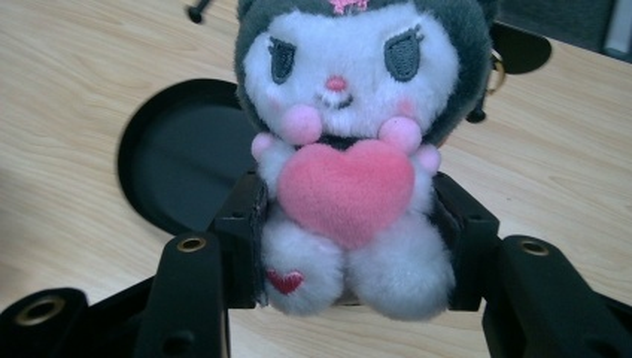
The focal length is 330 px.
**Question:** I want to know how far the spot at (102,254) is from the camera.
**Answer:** ~297 millimetres.

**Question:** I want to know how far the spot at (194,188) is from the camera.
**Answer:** ~315 millimetres.

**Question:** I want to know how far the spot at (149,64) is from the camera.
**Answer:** ~357 millimetres.

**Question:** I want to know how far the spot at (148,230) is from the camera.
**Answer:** ~305 millimetres.

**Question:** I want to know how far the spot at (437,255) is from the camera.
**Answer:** ~73 millimetres.

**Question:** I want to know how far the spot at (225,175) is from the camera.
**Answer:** ~319 millimetres.

